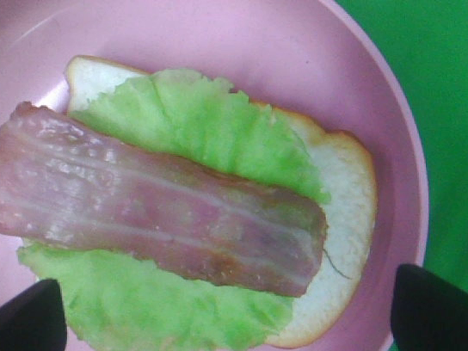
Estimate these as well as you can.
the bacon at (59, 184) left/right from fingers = left: 5.8 centimetres
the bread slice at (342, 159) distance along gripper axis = 6.6 centimetres
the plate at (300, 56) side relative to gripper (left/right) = right
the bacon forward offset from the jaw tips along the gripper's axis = 4.7 centimetres
